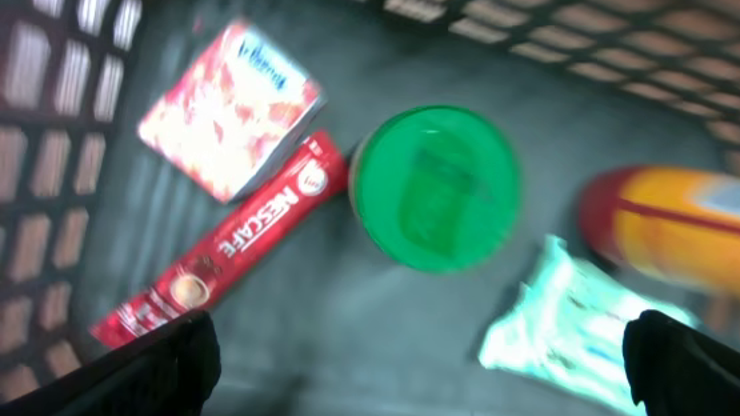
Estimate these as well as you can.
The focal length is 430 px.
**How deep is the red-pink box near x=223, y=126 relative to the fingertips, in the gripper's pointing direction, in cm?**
Close to 12.4 cm.

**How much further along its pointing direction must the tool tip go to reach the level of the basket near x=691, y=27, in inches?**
4.6 in.

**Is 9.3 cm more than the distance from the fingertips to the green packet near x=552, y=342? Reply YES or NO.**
NO

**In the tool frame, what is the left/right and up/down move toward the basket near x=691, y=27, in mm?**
Go 109 mm right and 51 mm up.

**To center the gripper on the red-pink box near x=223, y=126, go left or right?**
Should be left.

